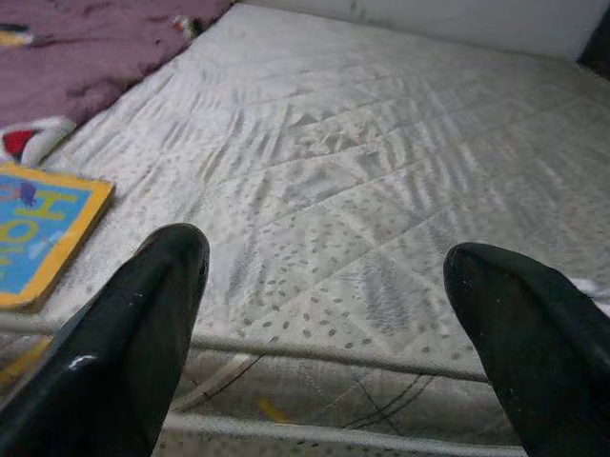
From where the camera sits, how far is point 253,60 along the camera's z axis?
859 mm

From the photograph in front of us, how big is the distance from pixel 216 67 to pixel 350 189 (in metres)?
0.46

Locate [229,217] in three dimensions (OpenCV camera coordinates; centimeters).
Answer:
(-8.8, -1.2, 43.6)

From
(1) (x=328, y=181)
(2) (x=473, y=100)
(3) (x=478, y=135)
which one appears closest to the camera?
(1) (x=328, y=181)

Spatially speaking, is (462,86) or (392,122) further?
(462,86)

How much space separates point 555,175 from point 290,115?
1.512ft

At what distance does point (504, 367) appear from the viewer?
0.08 meters

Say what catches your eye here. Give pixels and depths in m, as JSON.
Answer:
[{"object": "picture book", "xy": [38, 238], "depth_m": 0.356}]

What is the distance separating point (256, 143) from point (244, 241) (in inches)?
8.59

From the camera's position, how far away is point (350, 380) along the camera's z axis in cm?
31.6

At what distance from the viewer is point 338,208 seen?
47.8 cm

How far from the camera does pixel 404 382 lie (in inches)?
12.57

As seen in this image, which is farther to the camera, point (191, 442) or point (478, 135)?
point (478, 135)

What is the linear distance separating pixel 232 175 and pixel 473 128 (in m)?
0.51

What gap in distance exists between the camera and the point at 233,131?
0.59m

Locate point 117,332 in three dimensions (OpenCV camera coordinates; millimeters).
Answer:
(-29, 16, 59)

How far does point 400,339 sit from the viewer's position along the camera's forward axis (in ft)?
1.12

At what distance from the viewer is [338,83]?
2.716ft
